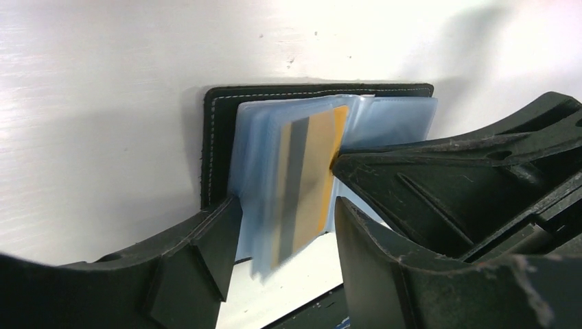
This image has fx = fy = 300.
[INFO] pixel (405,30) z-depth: 167 millimeters
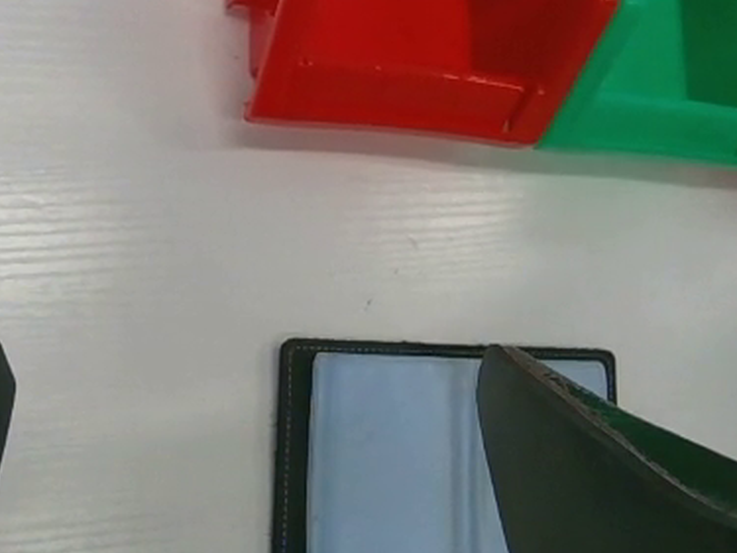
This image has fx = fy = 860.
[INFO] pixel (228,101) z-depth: 320 millimeters
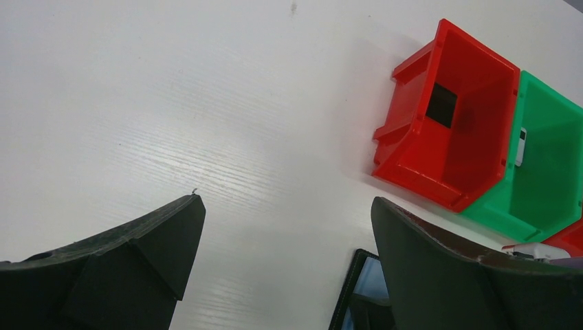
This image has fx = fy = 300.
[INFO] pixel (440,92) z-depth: 395 millimeters
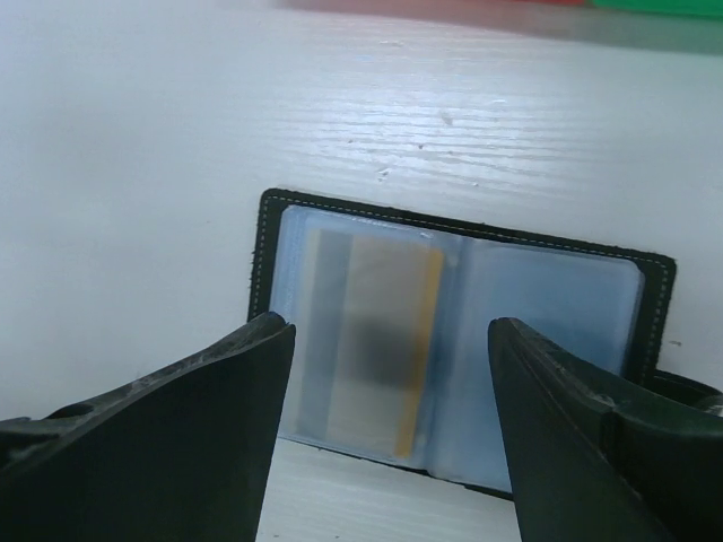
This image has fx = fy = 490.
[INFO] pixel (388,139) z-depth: 192 millimeters
